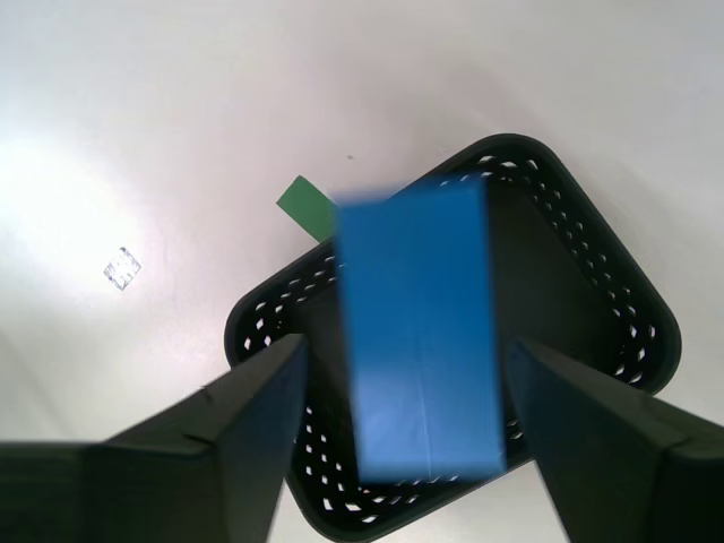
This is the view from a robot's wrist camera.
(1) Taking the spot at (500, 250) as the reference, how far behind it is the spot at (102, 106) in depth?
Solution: By about 9 cm.
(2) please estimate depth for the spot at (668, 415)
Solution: Maybe 7 cm.
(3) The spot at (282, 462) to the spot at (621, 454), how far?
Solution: They're about 6 cm apart.
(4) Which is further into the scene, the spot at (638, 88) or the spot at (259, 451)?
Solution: The farther one is the spot at (638, 88).
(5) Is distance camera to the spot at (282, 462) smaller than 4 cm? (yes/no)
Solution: no
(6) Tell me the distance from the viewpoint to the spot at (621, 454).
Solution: I'd estimate 6 cm.
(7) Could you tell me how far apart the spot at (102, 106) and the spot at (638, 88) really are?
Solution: approx 38 cm
